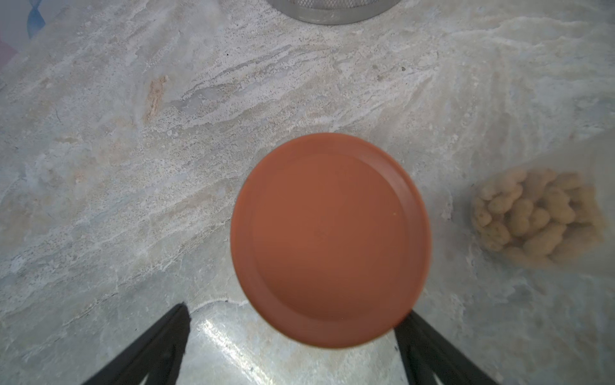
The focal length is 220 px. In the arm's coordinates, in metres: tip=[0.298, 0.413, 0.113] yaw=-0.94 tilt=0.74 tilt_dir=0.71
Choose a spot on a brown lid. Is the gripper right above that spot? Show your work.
Brown lid: at (332, 235)
Where the gripper would land: (295, 315)
Offset right in the image ≈ 0.016 m
Offset up in the image ≈ 0.032 m
Image right, in the arm's axes = (cos(yaw), sin(yaw)) = (cos(-0.94), sin(-0.94)) = (0.590, -0.808)
Image up, in the arm's axes = (-sin(yaw), cos(yaw)) = (0.808, 0.590)
Move = offset right × image right + offset up × image up = 0.016 × (0.590, -0.808) + 0.032 × (0.808, 0.590) = (0.035, 0.006) m
Target = tip + move = (0.298, 0.413) + (0.035, 0.006) = (0.333, 0.419) m
Distance to move = √(0.035² + 0.006²) = 0.036 m
Lined up (within 0.02 m)? 0.036 ≥ 0.02, so no
